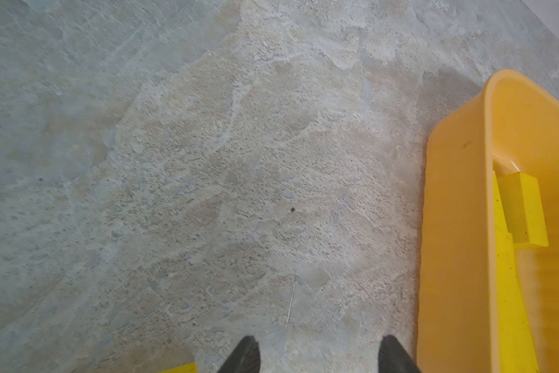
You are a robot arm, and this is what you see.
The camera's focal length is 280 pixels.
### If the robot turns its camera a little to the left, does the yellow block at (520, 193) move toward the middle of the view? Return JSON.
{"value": "no"}

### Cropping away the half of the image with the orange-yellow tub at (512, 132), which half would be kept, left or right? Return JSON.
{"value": "left"}

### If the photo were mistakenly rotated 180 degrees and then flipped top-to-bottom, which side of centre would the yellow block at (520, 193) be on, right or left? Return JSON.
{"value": "left"}

